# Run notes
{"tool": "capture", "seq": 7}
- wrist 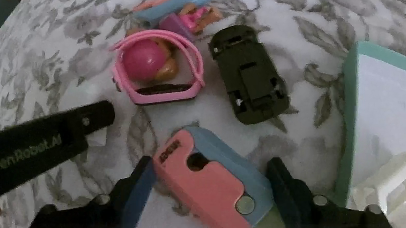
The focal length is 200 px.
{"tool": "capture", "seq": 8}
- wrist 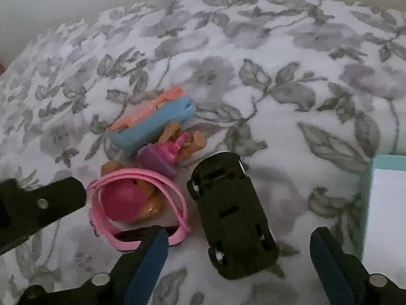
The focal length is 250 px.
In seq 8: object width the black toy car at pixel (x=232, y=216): 3.4cm.
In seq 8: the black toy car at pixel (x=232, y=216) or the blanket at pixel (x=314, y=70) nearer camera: The black toy car.
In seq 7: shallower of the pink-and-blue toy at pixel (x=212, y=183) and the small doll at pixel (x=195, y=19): The pink-and-blue toy.
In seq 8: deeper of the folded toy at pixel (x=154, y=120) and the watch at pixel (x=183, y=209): The folded toy.
